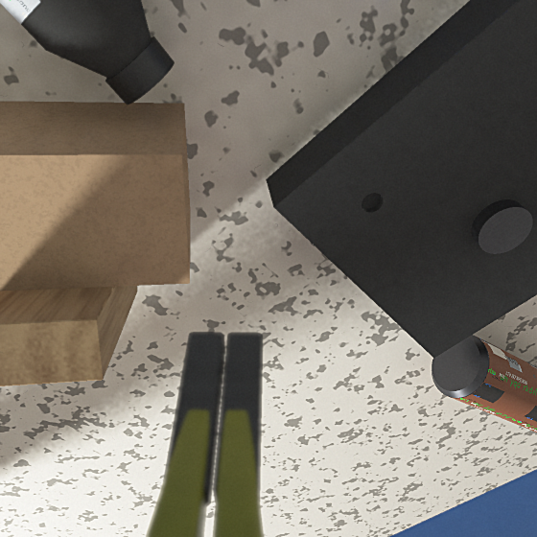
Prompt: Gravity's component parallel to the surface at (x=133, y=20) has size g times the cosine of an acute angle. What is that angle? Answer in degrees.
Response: 33 deg.

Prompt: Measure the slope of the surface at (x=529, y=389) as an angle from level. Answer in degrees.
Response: 42 deg.

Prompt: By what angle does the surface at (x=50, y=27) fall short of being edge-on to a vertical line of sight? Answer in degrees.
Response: 65 deg.

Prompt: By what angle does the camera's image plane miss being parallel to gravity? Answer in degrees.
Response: 52 deg.

